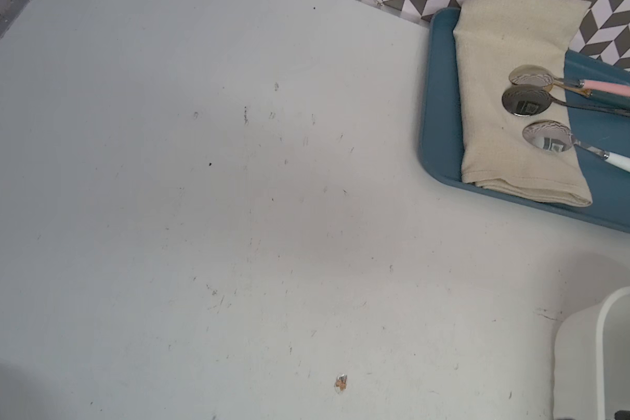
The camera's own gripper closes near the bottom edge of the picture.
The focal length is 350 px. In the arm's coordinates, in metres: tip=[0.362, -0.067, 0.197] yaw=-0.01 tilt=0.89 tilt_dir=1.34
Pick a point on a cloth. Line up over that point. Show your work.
Cloth: at (518, 26)
Going straight down, the gripper lands at: (296, 391)
Gap right in the image: about 0.229 m
Gap up in the image: about 0.362 m
Image right, in the arm's axes = (cos(yaw), sin(yaw)) = (cos(-0.01), sin(-0.01)) = (1.000, -0.010)
Image up, in the arm's axes = (-sin(yaw), cos(yaw)) = (0.010, 1.000)
Move = gap right * image right + gap up * image up = 0.229 * (1.000, -0.010) + 0.362 * (0.010, 1.000) = (0.233, 0.360) m
Target = tip + move = (0.362, -0.067) + (0.233, 0.360) = (0.595, 0.293) m
Distance to move = sqrt(0.233^2 + 0.360^2) = 0.429 m
Already lined up (within 0.02 m)? 0.429 >= 0.02, so no
